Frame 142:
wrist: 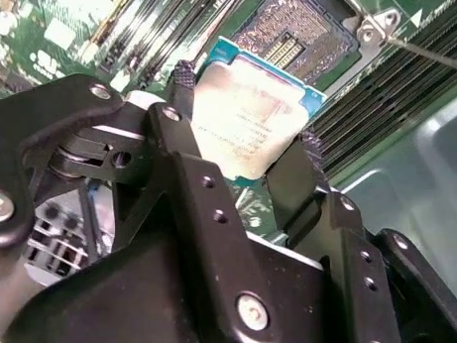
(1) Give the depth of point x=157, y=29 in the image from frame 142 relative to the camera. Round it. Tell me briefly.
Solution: Approximately 19cm.
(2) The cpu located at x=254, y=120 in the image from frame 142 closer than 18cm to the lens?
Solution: Yep.
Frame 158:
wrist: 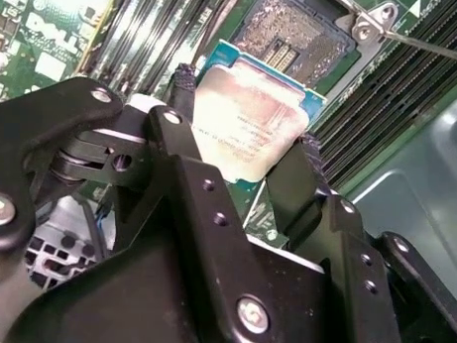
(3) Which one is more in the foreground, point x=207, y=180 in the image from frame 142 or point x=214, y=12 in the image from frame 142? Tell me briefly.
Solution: That's point x=207, y=180 in the image from frame 142.
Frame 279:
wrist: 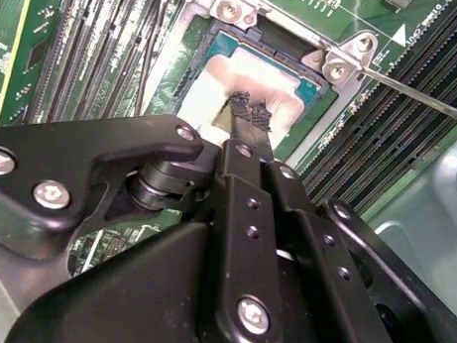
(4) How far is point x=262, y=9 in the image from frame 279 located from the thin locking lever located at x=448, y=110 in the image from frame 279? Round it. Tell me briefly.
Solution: Estimated: 7cm.
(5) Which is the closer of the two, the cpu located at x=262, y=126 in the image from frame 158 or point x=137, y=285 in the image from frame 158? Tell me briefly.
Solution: Point x=137, y=285 in the image from frame 158, by the look of it.
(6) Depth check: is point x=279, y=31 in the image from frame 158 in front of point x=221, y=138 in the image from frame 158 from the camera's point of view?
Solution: Nope.
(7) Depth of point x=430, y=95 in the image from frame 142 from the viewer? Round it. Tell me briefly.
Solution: Maybe 22cm.
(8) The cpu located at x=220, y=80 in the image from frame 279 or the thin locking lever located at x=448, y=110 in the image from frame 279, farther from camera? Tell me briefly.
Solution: It would be the cpu.
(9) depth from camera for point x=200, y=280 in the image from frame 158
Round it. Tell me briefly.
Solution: Looks like 7cm.
